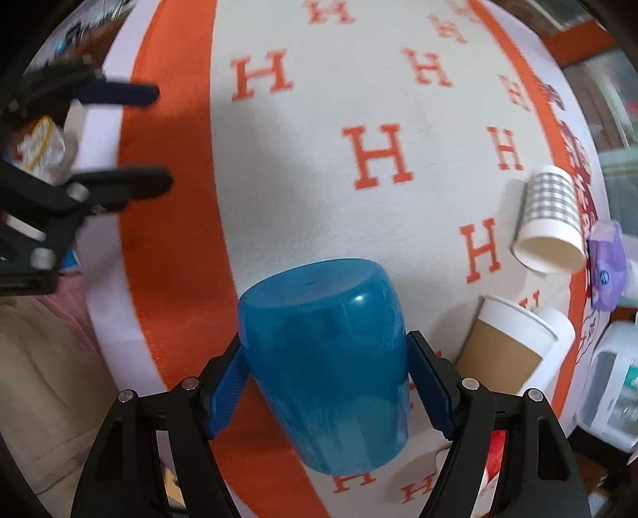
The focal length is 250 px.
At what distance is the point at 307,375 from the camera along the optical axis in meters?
0.077

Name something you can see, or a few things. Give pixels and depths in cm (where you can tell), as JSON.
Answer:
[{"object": "brown sleeved paper cup", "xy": [503, 351], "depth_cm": 12.3}, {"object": "translucent blue plastic cup", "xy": [327, 359], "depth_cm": 7.5}, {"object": "checked paper cup", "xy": [550, 223]}]

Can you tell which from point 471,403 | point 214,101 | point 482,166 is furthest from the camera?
point 482,166

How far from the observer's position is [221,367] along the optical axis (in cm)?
8.4

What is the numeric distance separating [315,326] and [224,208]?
0.340ft

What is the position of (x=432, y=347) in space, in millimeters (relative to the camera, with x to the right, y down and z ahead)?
(78, 56, 168)

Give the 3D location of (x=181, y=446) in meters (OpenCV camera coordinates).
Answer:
(-0.041, 0.048, 0.046)

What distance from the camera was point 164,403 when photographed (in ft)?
0.210

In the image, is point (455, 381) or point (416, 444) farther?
point (416, 444)

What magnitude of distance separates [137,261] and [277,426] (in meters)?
0.155

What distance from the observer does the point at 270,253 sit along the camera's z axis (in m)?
0.144

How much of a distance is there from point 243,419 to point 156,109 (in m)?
0.244

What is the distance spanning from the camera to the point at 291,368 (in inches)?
3.05

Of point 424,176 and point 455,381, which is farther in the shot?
point 424,176

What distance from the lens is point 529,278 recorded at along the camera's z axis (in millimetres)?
185

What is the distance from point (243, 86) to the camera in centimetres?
13.0

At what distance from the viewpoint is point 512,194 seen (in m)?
0.173

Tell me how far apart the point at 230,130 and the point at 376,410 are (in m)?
0.178
